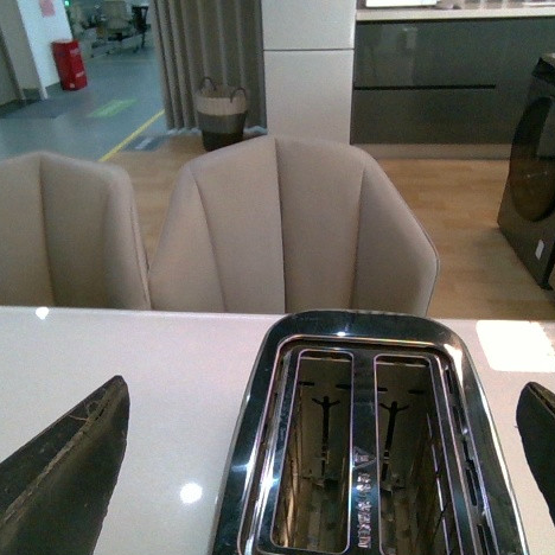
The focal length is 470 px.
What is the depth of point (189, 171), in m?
0.817
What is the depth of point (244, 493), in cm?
24.4
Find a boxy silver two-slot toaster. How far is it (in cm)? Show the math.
Pixel: (361, 457)
Edges: (234, 439), (497, 439)
Apparent size = 497 − 234 = 263 px
Real size ≈ 15.3 cm
Depth = focal length × real size ÷ apparent size = 470 × 15.3 ÷ 263 = 27.3 cm
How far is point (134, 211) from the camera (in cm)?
79.3
